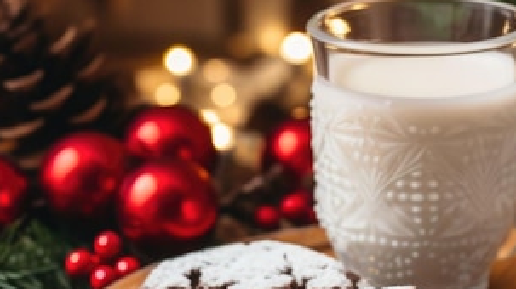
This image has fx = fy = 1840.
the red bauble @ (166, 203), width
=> 0.038 m
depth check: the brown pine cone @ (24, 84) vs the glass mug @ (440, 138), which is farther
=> the brown pine cone
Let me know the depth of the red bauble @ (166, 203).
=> 0.693 m
